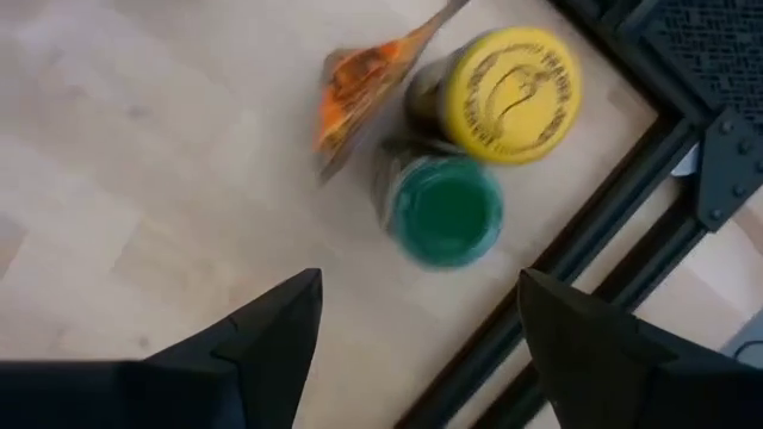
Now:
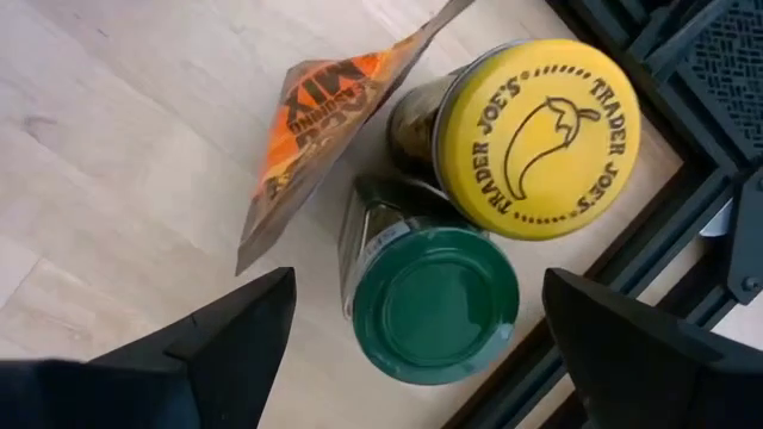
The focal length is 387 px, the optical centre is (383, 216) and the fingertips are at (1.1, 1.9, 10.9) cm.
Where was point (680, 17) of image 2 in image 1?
out of view
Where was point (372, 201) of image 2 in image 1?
[396, 152]
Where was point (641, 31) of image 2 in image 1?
[611, 4]
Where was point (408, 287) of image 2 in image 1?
[427, 197]
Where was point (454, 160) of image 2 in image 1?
[452, 114]
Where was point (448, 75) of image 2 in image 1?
[448, 55]
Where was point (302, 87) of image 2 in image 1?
[341, 70]
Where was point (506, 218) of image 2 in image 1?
[489, 149]
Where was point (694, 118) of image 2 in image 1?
[659, 75]
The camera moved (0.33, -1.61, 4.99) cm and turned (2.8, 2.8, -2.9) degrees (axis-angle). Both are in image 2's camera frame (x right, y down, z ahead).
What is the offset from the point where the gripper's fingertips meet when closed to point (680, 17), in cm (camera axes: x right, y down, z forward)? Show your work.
In image 1: out of view, so can't triangulate
Depth by eye ≈ 17.5 cm
Right of the camera ≈ 13.6 cm
Down from the camera ≈ -9.1 cm
From the fingertips = (right, down, depth) - fingertips = (13.6, -9.1, 17.5) - (1.1, 1.9, 10.9) = (12.5, -11.0, 6.6) cm
If I closed now, would that point be between the fingertips? no
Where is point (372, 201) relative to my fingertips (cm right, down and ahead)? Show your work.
In image 1: (396, 152)
Lens distortion: small
Without the rotation = (396, 152) rotated by (-2.8, -2.8, 2.9) degrees = (380, 172)
Parallax in y = 172 - 201 = -29 px
Pixels from centre = 172 - 216 = -44 px
Depth = (focal length * move down - pixels from centre * move ahead) / parallax = (387 * (-1.61) - (-44) * 4.99) / (-29) = (-623.07 - (-219.56)) / (-29) = -403.51 / (-29) = 13.9 cm
Right of the camera = (x - centre x) * depth / focal length = (372 - 383) * 13.9 / 387 = -0.4 cm
Down from the camera = (y - centre y) * depth / focal length = (201 - 216) * 13.9 / 387 = -0.5 cm
From the fingertips = (right, down, depth) - fingertips = (-0.4, -0.5, 13.9) - (1.1, 1.9, 10.9) = (-1.5, -2.4, 3.0) cm
If I closed now, would that point be between the fingertips? no
